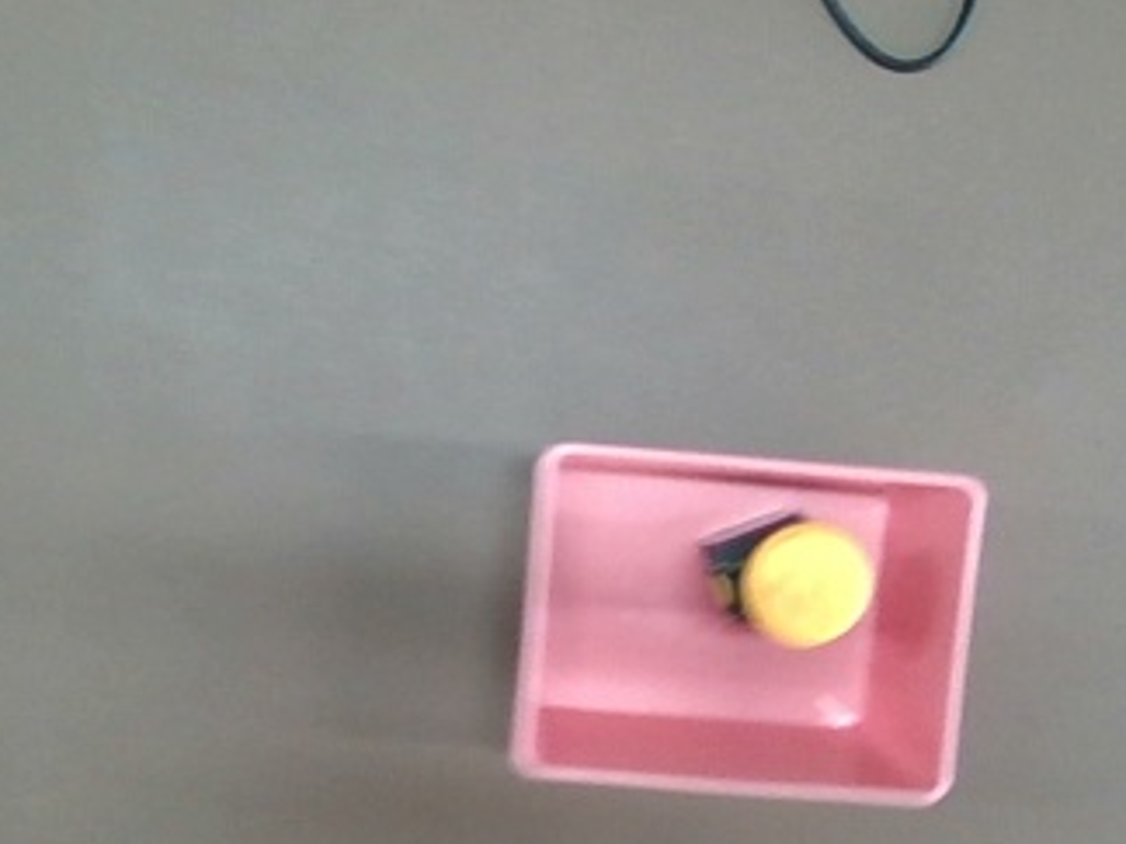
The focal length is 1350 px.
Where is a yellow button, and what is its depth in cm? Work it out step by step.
Location: (804, 585)
Edge pixels: (779, 642), (835, 530)
Span in pixels = √((835 - 779)² + (642 - 530)²) = 125 px
True span ≈ 3.9 cm
Distance from the camera = focal length · true span / span in pixels = 1350 · 3.9 / 125 = 42.1 cm
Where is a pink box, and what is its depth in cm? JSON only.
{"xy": [641, 689], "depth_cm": 50.4}
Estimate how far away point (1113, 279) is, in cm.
49.5
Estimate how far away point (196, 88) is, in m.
0.47
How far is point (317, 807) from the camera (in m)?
0.51
